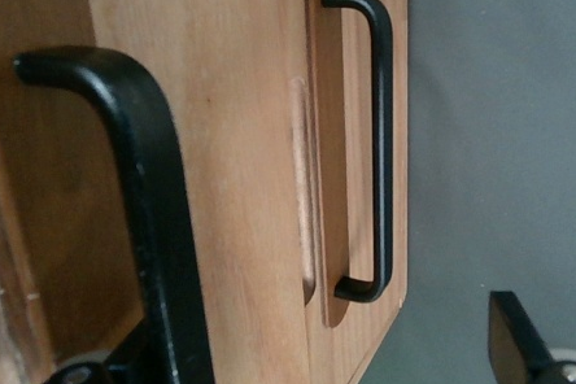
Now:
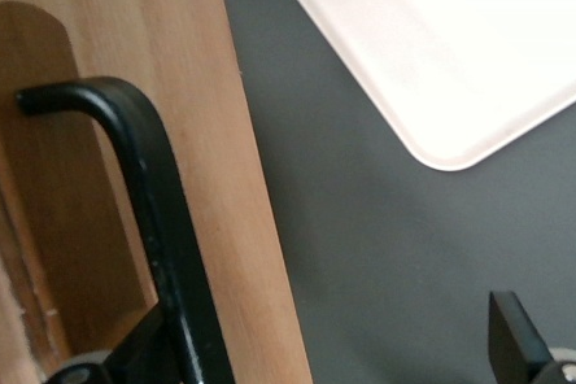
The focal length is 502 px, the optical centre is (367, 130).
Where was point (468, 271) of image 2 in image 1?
out of view
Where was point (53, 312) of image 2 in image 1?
moved
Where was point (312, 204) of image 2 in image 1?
[533, 185]
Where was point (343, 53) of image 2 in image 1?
out of view
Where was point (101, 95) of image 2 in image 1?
moved
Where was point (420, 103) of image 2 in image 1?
out of view
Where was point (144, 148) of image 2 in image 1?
on the gripper
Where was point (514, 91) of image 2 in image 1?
out of view
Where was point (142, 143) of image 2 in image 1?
on the gripper
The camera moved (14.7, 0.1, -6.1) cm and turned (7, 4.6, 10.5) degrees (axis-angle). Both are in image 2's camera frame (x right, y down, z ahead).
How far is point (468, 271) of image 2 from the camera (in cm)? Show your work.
Match in image 1: out of view, so can't triangulate
Depth by eye ≈ 39.8 cm
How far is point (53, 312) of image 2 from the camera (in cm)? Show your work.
Match in image 1: it moved, so can't triangulate
Depth by eye ≈ 12.7 cm
